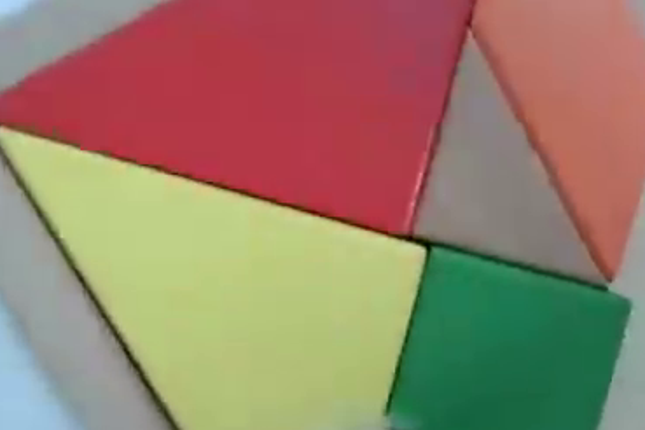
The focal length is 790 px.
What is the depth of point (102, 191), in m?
0.116
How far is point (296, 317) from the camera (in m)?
0.121
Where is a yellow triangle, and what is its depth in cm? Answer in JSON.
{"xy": [236, 301], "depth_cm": 12.0}
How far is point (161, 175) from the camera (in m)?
0.116
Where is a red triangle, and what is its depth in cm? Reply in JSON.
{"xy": [287, 74], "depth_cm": 11.8}
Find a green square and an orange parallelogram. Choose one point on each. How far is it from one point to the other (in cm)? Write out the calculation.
Green square: pixel (506, 373), depth ≈ 12.4 cm
Orange parallelogram: pixel (575, 56), depth ≈ 12.2 cm
Difference in the image plane ≈ 5.0 cm
Depth difference = 12.4 - 12.2 = 0.2 cm
Distance = sqrt(difference in the image plane^2 + depth difference^2) = sqrt(5.0^2 + 0.2^2) = 5.0 cm
